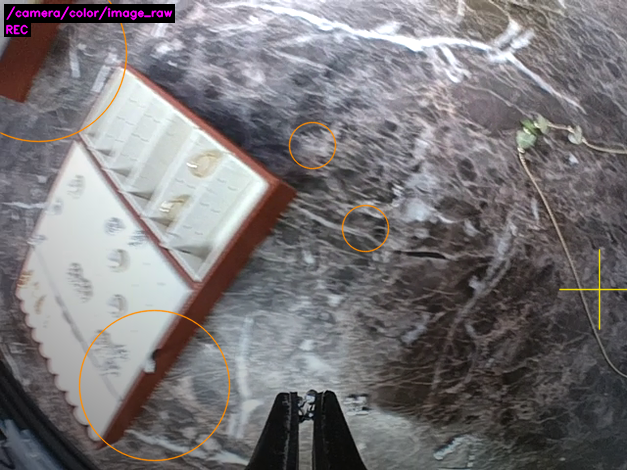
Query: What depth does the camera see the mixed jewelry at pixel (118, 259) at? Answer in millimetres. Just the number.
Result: 160
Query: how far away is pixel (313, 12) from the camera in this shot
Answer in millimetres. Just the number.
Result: 161
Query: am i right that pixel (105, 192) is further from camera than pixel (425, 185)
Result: yes
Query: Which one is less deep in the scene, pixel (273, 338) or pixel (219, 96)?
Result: pixel (273, 338)
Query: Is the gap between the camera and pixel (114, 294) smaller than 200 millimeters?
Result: yes
